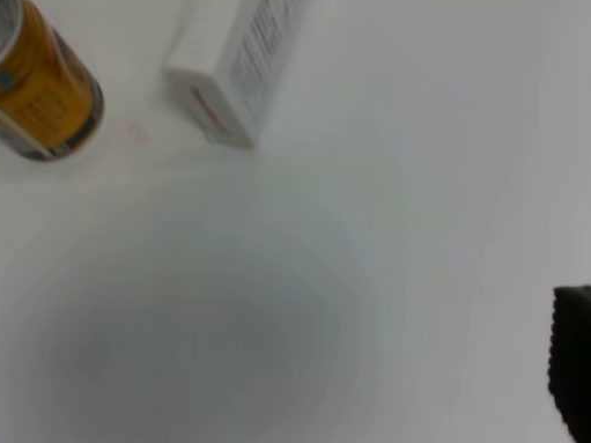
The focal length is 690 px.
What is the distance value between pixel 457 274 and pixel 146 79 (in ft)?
0.728

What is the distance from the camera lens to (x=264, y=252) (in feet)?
1.223

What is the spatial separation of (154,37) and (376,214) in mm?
187

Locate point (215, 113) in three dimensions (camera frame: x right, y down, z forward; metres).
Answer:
(-0.042, -0.057, 0.370)

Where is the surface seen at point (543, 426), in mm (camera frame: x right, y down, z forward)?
(110, 91, 314)

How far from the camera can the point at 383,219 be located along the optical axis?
366 millimetres

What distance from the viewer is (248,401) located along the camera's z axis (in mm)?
345

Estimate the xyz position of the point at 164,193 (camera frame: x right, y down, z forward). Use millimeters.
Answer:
(-75, -16, 398)

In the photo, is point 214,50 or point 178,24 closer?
point 214,50

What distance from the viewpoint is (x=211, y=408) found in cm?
34.8

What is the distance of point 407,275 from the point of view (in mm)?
352

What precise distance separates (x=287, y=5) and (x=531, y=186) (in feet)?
0.543

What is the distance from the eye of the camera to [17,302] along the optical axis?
393mm

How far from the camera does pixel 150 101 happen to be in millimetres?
422

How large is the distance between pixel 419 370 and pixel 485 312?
0.043 metres

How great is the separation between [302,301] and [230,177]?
3.33 inches

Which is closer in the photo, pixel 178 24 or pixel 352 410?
pixel 352 410

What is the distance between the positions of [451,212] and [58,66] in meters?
0.217

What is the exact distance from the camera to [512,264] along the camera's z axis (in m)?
0.344

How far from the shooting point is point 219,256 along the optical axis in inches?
14.85
